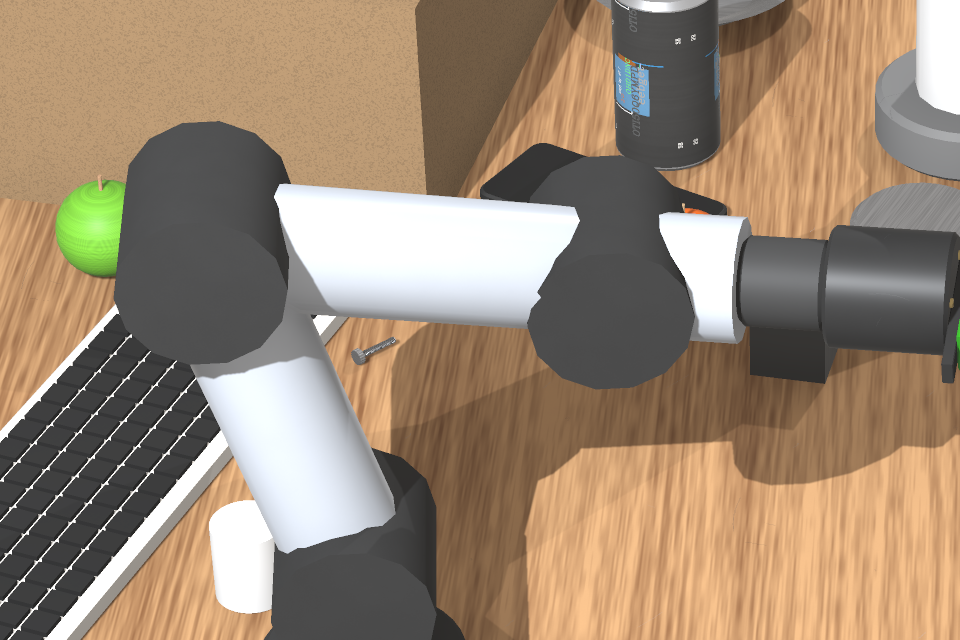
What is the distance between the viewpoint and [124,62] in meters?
2.681

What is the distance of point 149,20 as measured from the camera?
8.720 feet

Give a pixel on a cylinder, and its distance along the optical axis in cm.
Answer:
(242,558), 238.7 cm

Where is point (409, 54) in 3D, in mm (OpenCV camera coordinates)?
(-42, -158, 2620)

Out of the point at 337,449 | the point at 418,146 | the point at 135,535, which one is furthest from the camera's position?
the point at 418,146

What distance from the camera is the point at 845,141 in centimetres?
277.5

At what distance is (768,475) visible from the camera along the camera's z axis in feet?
8.172

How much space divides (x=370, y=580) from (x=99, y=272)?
491 millimetres

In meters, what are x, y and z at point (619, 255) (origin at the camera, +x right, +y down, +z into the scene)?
(0.070, -0.032, 2.206)

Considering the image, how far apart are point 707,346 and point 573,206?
14.45 inches

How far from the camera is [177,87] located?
105.52 inches

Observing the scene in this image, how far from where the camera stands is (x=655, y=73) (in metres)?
2.712

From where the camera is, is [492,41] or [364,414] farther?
[492,41]

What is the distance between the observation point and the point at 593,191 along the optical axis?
2253mm

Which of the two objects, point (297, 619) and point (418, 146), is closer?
point (297, 619)

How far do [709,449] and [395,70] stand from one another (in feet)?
1.015

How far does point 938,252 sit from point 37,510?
0.562m

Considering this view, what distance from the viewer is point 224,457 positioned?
251.6 centimetres
